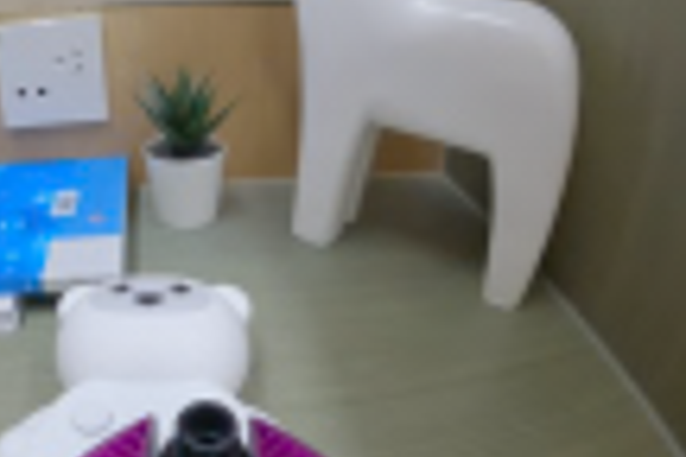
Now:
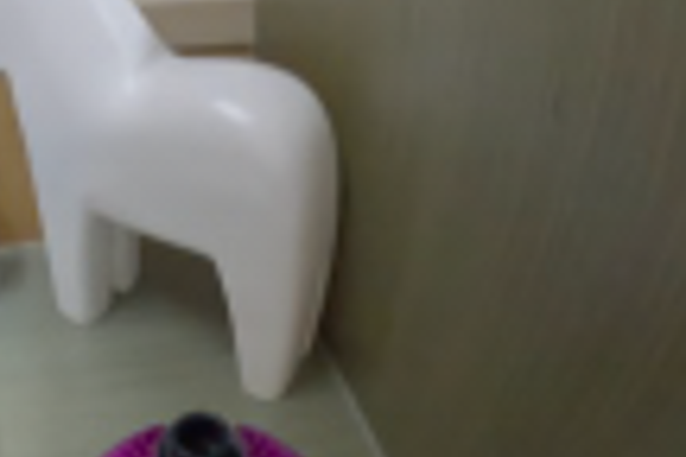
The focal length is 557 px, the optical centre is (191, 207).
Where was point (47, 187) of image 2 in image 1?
[321, 95]
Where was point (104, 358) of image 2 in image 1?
[348, 274]
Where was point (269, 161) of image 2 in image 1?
[552, 66]
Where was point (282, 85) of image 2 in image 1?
[549, 20]
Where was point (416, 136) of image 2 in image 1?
[649, 56]
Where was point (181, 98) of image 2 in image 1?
[476, 12]
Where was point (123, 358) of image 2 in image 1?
[366, 275]
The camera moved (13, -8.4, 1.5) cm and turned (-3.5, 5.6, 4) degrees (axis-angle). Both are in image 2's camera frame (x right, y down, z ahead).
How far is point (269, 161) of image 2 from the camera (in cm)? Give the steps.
Match in image 1: (552, 66)
Lens distortion: too large to triangulate
Depth by eye ≈ 24.4 cm
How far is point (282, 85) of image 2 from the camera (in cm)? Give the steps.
Match in image 1: (549, 20)
Lens distortion: too large to triangulate
Depth by eye ≈ 25.8 cm
